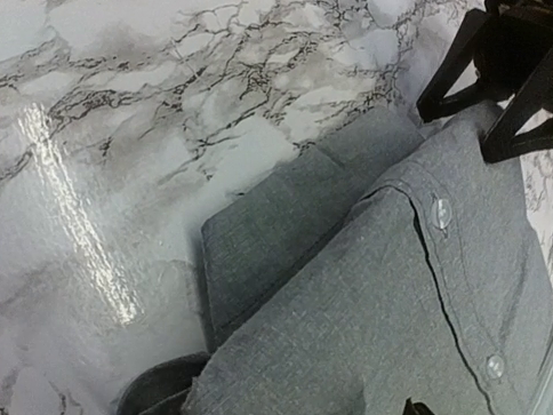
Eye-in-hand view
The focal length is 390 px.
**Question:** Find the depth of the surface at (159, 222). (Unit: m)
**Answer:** 0.143 m

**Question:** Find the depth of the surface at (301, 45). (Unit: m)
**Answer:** 0.198 m

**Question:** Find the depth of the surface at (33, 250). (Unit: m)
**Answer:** 0.116 m

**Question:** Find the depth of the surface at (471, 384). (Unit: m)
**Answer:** 0.150 m

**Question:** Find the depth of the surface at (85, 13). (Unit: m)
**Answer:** 0.138 m

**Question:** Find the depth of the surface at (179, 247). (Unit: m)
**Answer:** 0.145 m

